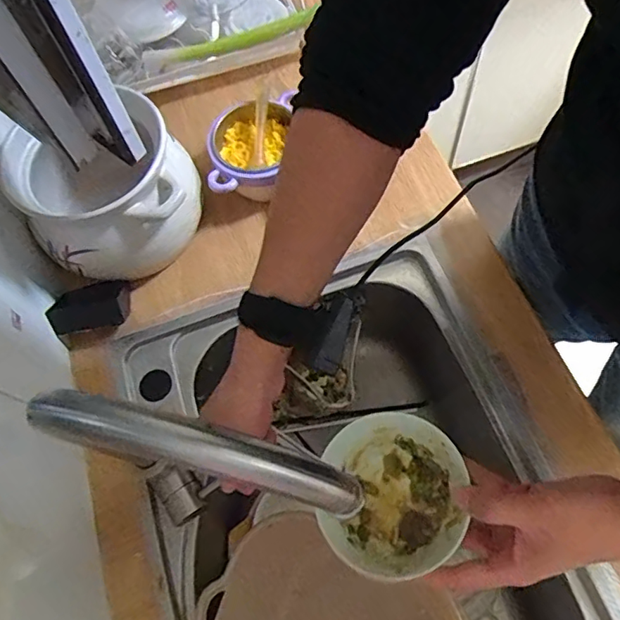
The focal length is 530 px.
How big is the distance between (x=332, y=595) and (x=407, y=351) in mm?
305

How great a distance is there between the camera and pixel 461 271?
0.678m

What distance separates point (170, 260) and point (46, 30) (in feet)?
1.187

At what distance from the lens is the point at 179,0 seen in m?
0.800

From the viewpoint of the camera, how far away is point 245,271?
0.695 meters

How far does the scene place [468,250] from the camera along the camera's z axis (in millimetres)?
686

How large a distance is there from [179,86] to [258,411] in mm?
573

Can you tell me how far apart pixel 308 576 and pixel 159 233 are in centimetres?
41.7

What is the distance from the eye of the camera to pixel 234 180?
0.667 m

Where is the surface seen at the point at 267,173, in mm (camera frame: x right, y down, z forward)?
(-53, -172, 664)

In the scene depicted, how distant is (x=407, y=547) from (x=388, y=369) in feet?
1.217

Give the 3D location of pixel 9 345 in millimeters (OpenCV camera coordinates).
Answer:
(-306, 35, 544)

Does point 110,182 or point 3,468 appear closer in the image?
point 3,468

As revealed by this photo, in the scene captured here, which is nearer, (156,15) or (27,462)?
(27,462)

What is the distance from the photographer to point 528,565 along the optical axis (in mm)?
385

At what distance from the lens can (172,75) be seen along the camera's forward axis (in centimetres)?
77.0

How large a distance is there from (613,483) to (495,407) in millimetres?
232

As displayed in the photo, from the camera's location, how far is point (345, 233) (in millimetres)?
426

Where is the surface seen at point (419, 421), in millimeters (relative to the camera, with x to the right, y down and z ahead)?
(89, 90, 436)

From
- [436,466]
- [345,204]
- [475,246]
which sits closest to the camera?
[345,204]

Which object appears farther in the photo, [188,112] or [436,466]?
[188,112]

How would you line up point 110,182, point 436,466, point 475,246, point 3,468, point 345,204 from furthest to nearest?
point 110,182 > point 475,246 > point 3,468 > point 436,466 > point 345,204

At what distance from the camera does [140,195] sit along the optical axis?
0.582 m
